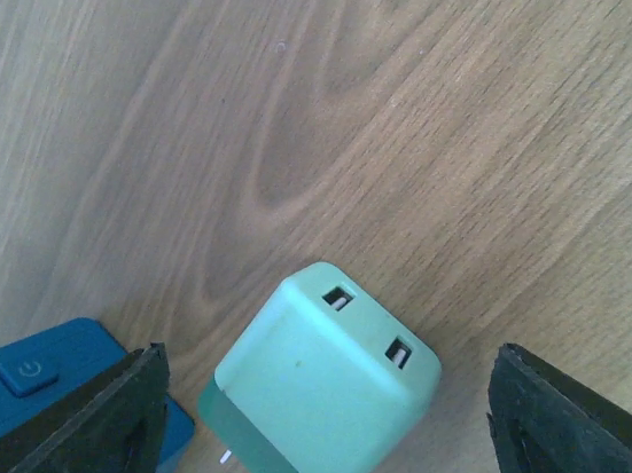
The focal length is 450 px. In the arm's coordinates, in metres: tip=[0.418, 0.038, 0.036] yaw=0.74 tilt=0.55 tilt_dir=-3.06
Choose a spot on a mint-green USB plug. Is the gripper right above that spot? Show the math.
Mint-green USB plug: pixel (326, 380)
Where the gripper would land: (327, 373)
Offset right in the image: about -0.001 m
Offset up in the image: about -0.002 m
Image right, in the arm's axes = (cos(yaw), sin(yaw)) = (cos(0.74), sin(0.74)) = (0.738, 0.674)
Image up, in the arm's axes = (-sin(yaw), cos(yaw)) = (-0.674, 0.738)
Move = offset right * image right + offset up * image up = -0.001 * (0.738, 0.674) + (-0.002) * (-0.674, 0.738) = (0.001, -0.002) m
New position = tip + move = (0.418, 0.038) + (0.001, -0.002) = (0.419, 0.036) m
Distance to move = sqrt(0.001^2 + (-0.002)^2) = 0.002 m
Lined up (within 0.02 m)? 0.002 < 0.02, so yes
